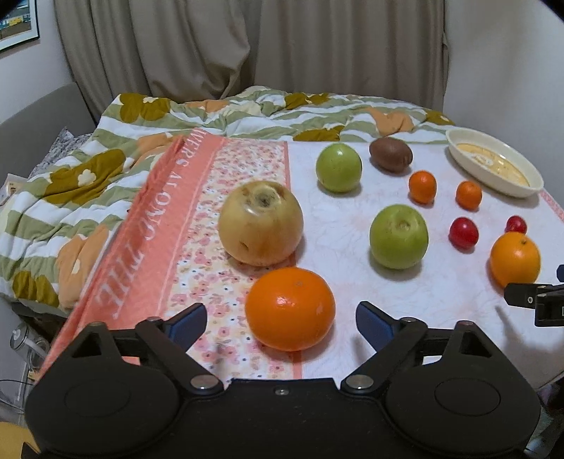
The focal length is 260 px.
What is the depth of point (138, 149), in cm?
77.7
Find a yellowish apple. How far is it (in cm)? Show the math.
Location: (261, 222)
Endpoints: (256, 266), (265, 180)
Apparent span = √((265 − 256)² + (266 − 180)²) = 86 px
Actual span ≈ 6.9 cm
Distance from the camera = focal length × actual span ÷ apparent span = 260 × 6.9 ÷ 86 = 20.9 cm
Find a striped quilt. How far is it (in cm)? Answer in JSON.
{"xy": [106, 170], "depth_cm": 73.9}
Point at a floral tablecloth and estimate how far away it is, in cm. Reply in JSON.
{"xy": [353, 282], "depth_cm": 20.9}
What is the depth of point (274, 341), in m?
0.154
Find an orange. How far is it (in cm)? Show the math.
Location: (290, 308)
Endpoints: (245, 314), (335, 305)
Apparent span = √((335 − 245)² + (314 − 305)²) = 90 px
Actual span ≈ 5.7 cm
Distance from the camera = focal length × actual span ÷ apparent span = 260 × 5.7 ÷ 90 = 16.5 cm
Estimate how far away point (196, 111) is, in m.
0.916
